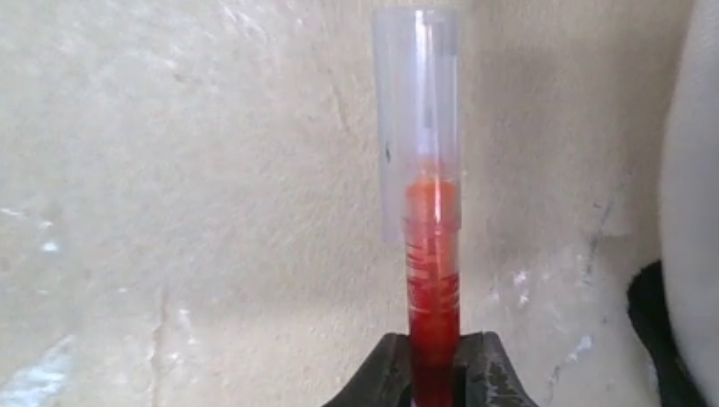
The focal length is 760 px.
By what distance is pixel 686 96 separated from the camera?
135mm

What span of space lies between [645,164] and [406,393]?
9.2cm

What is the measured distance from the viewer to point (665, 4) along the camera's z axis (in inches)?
6.30

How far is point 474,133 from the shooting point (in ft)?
0.564

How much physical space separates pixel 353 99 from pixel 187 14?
0.128ft

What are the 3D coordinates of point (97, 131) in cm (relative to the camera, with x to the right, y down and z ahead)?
(-5.7, -1.6, 18.1)

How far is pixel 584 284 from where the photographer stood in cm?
18.0

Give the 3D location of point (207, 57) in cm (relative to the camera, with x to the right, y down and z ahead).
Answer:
(-3.2, -3.2, 17.4)

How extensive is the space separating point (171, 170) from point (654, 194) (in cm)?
11.2

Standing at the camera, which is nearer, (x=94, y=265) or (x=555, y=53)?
(x=555, y=53)

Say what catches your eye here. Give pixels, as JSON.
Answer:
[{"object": "red pen", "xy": [422, 145]}]

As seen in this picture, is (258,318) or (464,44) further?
(258,318)

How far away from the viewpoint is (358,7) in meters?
0.167

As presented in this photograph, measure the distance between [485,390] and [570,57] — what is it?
0.290 feet

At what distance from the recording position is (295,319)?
18.9 cm

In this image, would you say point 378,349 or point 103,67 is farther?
point 103,67

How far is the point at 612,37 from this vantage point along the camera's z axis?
0.535 feet

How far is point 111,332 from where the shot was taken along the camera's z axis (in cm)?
19.5
